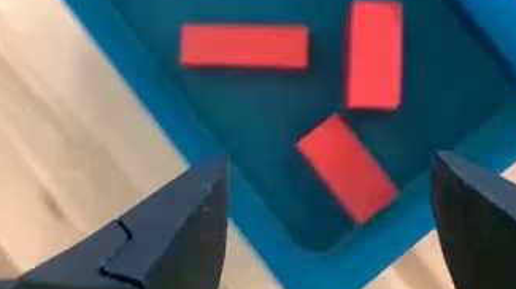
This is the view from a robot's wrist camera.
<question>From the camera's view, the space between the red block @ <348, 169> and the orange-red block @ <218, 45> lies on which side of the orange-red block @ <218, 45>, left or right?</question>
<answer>Right</answer>
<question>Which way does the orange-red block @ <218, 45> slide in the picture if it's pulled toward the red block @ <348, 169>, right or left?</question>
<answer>Right</answer>
